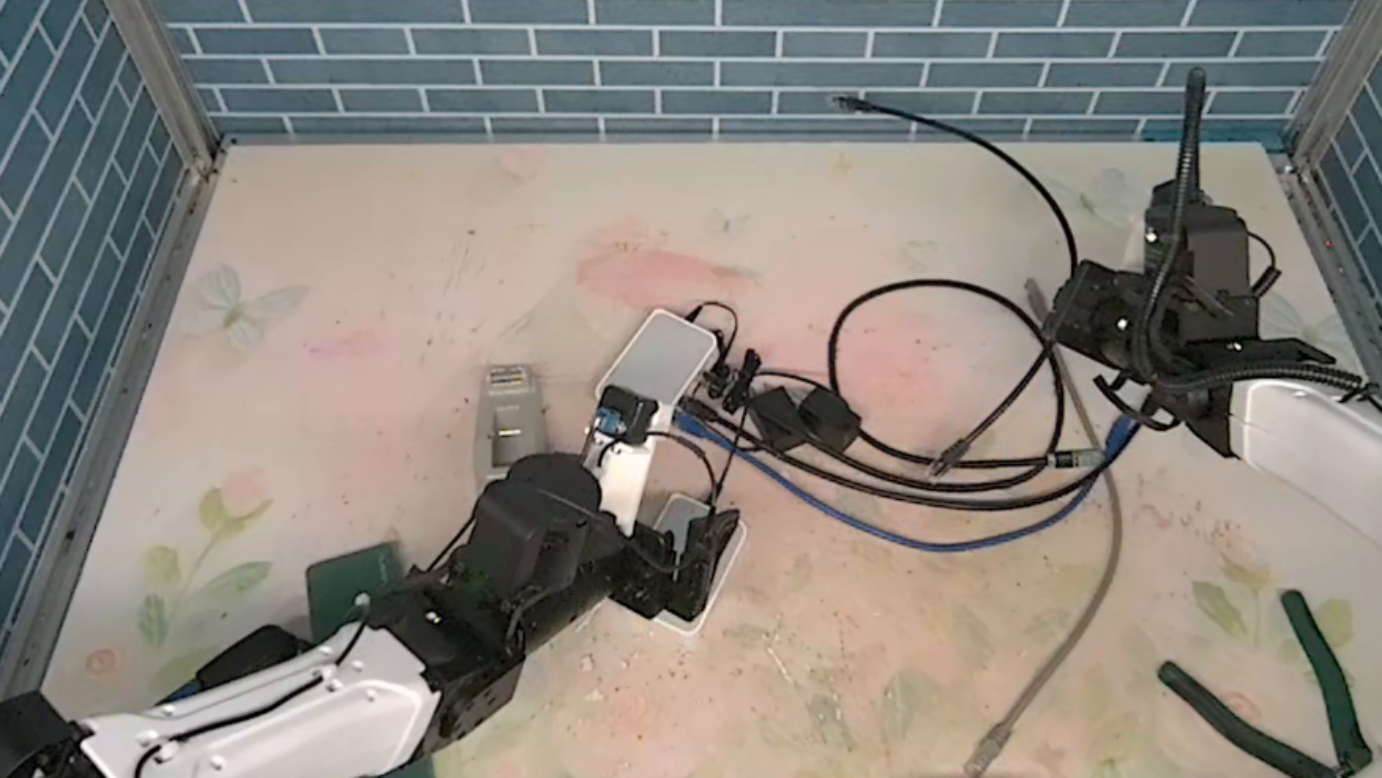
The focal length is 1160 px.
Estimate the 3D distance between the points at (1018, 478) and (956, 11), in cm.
45.9
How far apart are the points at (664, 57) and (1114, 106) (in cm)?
49.1
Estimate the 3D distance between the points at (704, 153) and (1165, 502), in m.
0.56
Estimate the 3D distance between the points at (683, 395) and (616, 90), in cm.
37.5
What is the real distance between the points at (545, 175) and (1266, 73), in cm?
76.6
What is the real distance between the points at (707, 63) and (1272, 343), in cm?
65.6
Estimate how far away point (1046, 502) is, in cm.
96.1
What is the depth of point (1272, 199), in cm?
122.1
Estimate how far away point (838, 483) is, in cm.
97.0
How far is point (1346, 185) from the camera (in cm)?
122.1
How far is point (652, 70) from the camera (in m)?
1.21
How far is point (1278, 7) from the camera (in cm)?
115.5
